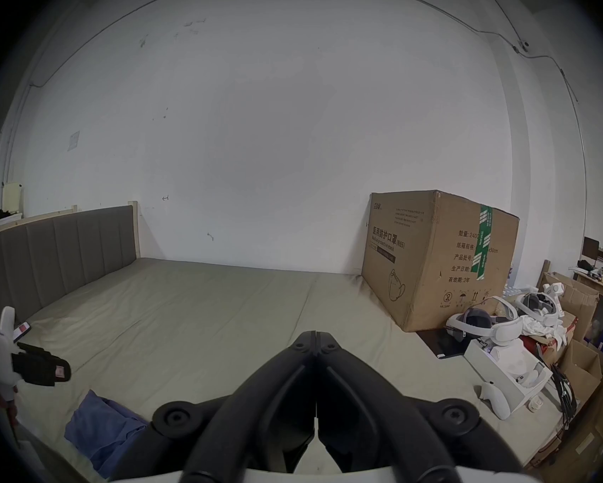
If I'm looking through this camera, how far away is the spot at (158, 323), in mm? Around 518 millimeters
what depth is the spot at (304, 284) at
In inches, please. Around 38.6 inches
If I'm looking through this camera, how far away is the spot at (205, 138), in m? Around 1.022 meters
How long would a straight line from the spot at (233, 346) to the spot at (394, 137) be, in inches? Around 51.3 inches
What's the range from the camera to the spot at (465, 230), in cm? Around 52.9 centimeters
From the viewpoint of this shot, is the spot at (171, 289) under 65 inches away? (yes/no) Yes
